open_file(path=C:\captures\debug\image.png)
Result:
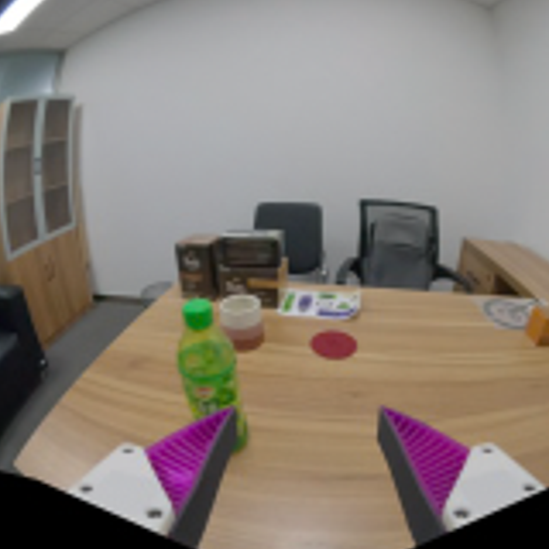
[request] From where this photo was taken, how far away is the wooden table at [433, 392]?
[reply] 1.3 ft.
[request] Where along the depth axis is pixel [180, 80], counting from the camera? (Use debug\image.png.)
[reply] 5.4 ft.
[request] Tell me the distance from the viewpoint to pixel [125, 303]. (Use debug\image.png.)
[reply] 7.9 ft.
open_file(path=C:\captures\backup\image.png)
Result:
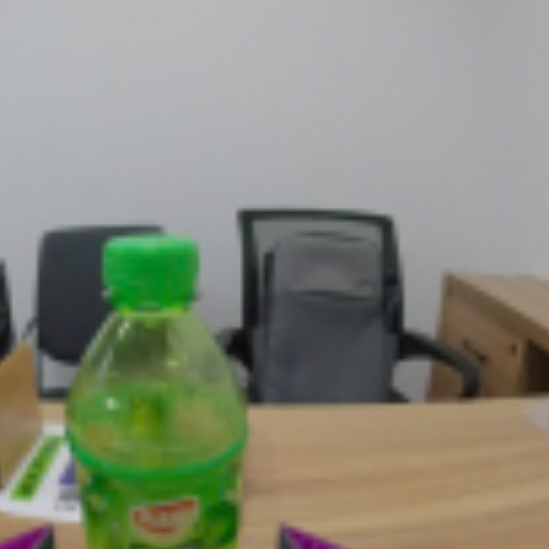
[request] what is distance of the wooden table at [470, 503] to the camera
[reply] 1.1 ft.
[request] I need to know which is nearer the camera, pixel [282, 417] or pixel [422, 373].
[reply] Pixel [282, 417].
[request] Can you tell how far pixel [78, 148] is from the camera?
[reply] 4.5 ft.
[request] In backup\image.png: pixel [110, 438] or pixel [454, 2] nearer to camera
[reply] Pixel [110, 438].
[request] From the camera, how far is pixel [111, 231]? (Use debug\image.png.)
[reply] 7.0 ft.
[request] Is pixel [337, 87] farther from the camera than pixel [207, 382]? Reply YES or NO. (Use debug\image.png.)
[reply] YES.
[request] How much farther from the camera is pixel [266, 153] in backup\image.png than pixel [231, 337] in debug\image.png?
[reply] 3.1 ft.
